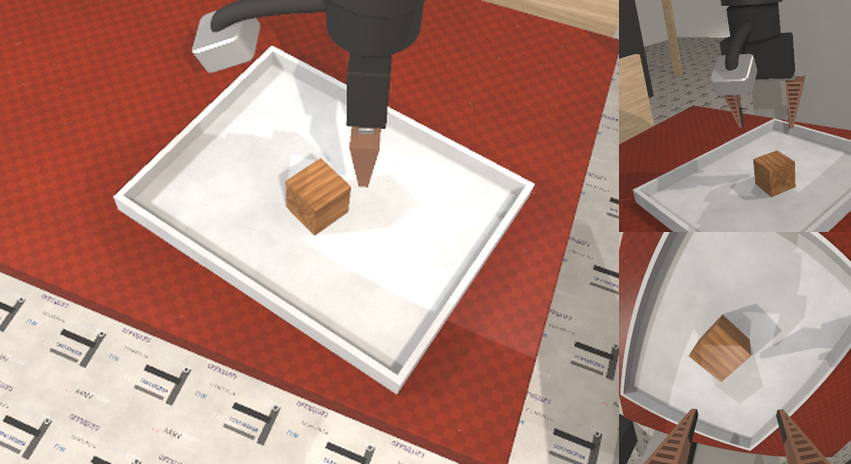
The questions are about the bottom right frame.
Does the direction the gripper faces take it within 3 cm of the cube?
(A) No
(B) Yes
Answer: A
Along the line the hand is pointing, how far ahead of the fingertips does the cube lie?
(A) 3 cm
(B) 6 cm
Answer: A
